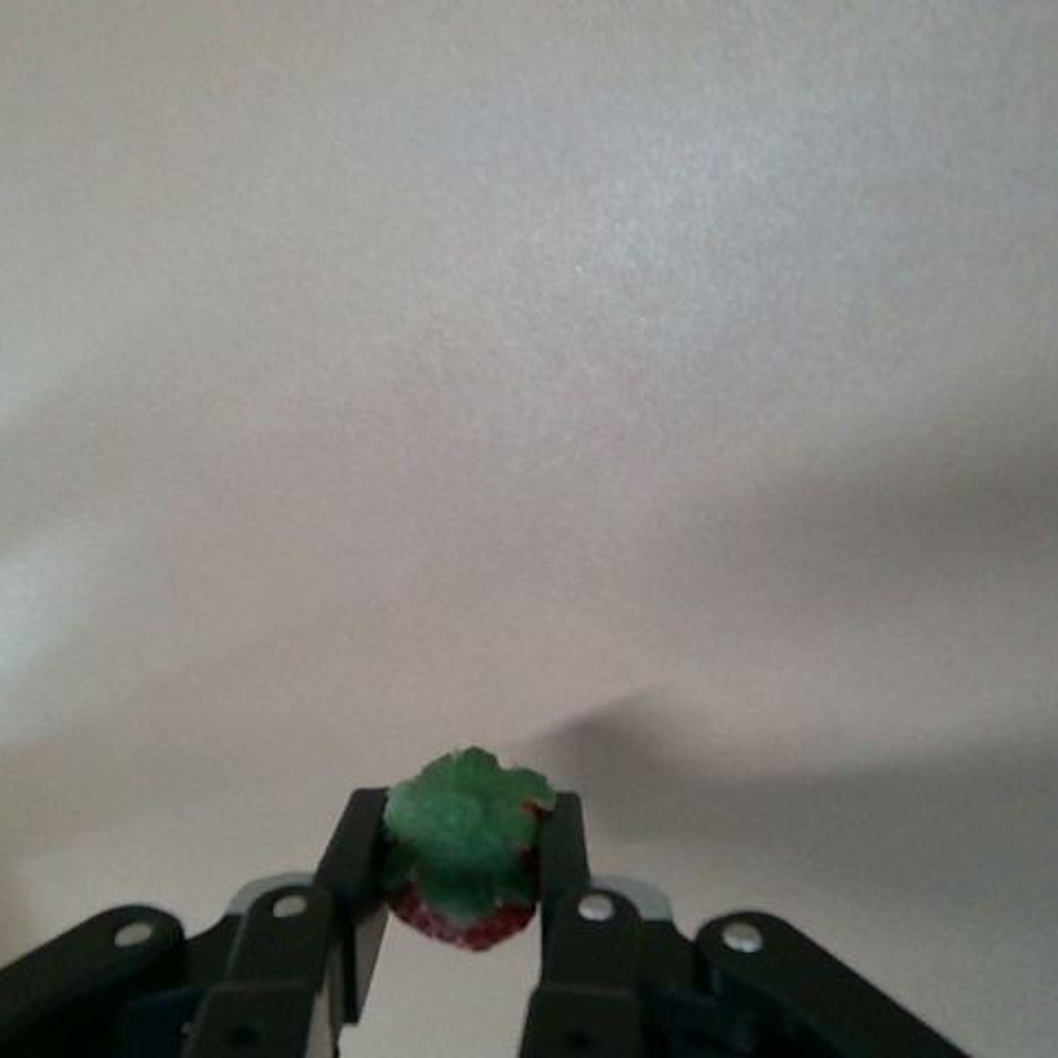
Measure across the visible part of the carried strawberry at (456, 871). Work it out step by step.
Physical span ≈ 3.2 cm
Opposite edges: (443, 939), (480, 749)
Apparent span = sqrt((480 - 443)^2 + (939 - 749)^2) = 194 px
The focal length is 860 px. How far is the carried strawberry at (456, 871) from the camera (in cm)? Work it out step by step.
Distance from the camera = focal length * physical span / apparent span = 860 * 3.2 / 194 = 14.2 cm
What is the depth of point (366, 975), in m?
0.134
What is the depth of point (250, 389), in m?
0.217
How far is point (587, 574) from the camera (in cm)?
18.9
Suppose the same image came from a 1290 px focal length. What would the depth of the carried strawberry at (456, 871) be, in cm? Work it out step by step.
Distance from the camera = focal length * physical span / apparent span = 1290 * 3.2 / 194 = 21.3 cm
